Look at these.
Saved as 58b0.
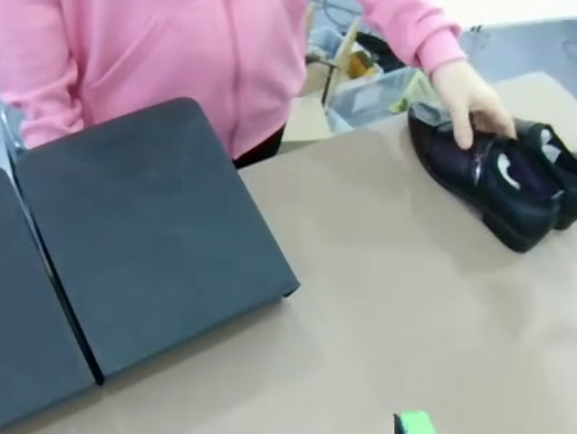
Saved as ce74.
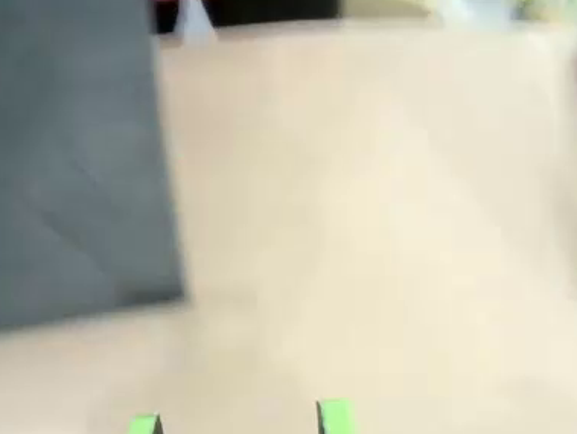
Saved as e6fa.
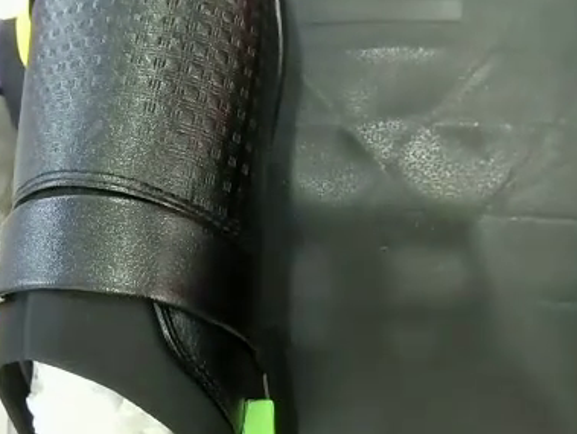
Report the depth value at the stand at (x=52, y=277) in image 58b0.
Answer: approx. 49.9 centimetres
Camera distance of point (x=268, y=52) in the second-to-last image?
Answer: approx. 42.6 centimetres
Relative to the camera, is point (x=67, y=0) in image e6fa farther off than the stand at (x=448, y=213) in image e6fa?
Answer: no
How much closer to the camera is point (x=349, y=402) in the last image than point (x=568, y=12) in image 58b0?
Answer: 98.9 centimetres
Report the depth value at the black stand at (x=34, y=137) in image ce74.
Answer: approx. 28.5 centimetres
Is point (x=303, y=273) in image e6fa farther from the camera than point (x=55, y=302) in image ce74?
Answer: no
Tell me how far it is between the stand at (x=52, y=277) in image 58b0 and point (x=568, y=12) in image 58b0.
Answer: approx. 131.1 centimetres
